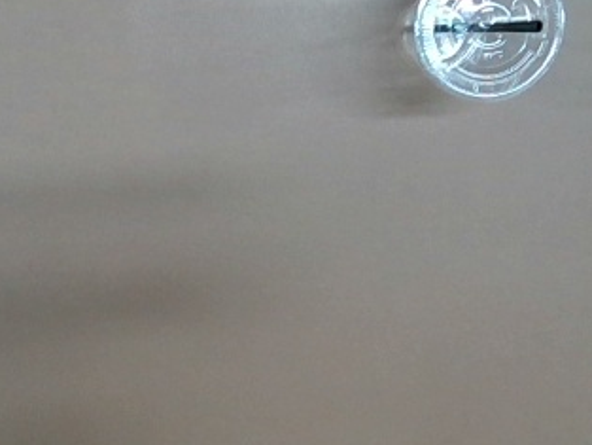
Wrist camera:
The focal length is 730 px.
- dist point (560,127) to point (326,298)? In centimetres, please.
= 25.2
- What is the direct line distance between point (532,177) and point (70,216)? In centimetres, please.
= 41.0
- distance from camera to point (326,298)? In centimetres, please.
= 67.3
- camera to point (434,228) distance pls
In centimetres, please.
= 66.2
- How far from the camera would you say point (532,177) is? In centimetres, please.
= 65.4
- How far back from the lens is point (354,338)? In centimetres, please.
= 68.3
